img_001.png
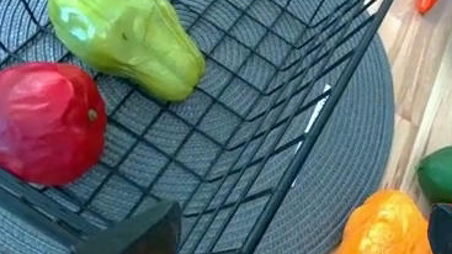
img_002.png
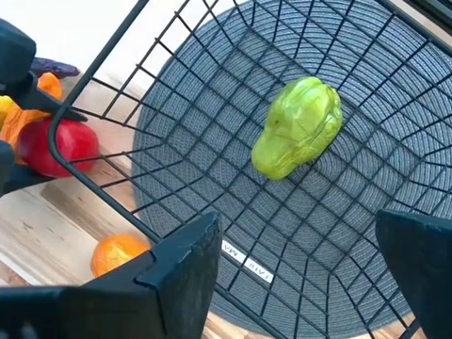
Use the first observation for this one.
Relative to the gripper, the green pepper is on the left.
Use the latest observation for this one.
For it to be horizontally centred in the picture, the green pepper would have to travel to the left.
